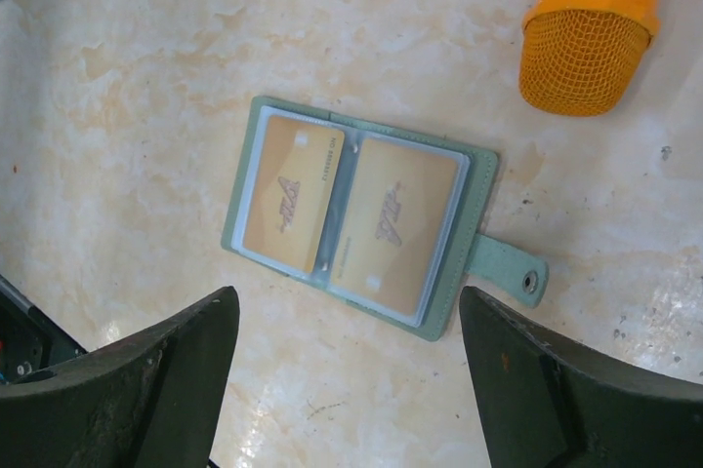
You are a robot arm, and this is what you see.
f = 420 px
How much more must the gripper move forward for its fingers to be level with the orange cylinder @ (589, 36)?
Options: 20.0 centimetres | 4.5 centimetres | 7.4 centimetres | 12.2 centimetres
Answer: 7.4 centimetres
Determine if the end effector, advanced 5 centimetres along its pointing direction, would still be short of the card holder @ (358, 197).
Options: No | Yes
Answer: Yes
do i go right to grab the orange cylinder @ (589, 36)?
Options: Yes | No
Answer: Yes
